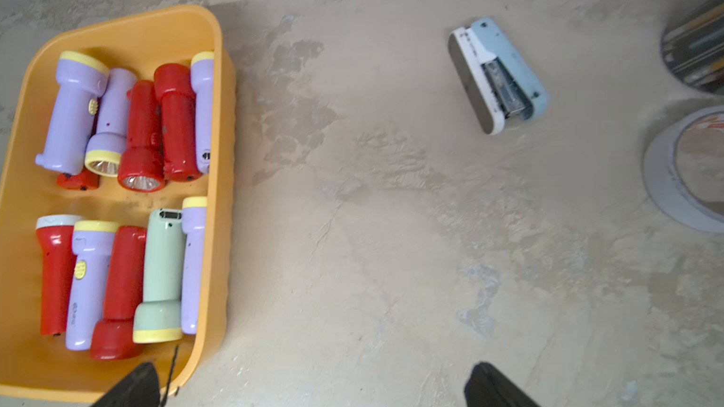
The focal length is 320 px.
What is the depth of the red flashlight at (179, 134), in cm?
33.6
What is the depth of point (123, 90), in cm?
37.8
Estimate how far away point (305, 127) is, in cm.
35.4
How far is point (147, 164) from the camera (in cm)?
34.0
